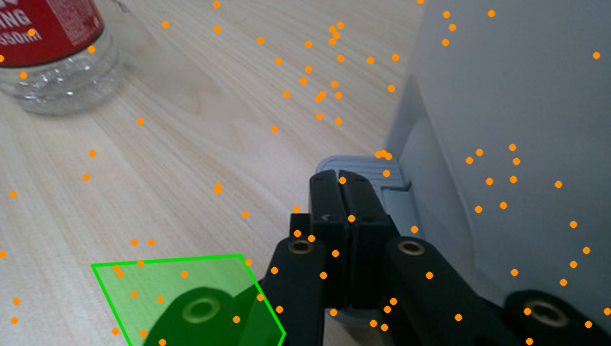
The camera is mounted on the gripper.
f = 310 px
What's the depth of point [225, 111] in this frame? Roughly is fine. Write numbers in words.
nineteen centimetres
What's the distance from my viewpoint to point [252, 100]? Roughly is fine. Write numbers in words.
twenty centimetres
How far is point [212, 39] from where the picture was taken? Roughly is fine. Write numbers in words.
twenty-four centimetres
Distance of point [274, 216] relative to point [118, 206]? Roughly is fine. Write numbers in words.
seven centimetres
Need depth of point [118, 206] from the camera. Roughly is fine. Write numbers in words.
fifteen centimetres
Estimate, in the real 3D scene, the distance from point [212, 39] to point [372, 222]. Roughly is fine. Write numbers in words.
twenty-three centimetres
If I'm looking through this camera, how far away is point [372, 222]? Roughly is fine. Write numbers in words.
seven centimetres
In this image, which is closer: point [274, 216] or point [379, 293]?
point [379, 293]
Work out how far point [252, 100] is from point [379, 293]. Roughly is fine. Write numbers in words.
sixteen centimetres
